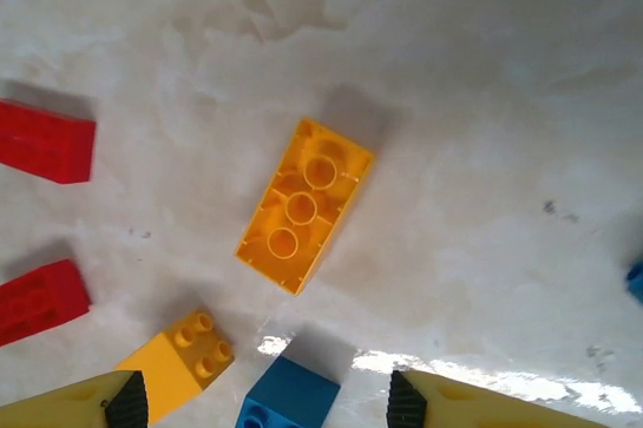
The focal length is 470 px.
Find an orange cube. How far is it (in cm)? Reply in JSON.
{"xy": [177, 361], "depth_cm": 20.1}
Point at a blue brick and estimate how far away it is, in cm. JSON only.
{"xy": [283, 426], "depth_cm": 17.8}
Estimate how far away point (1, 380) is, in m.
0.297
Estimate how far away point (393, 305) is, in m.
0.193
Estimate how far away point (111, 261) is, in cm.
24.7
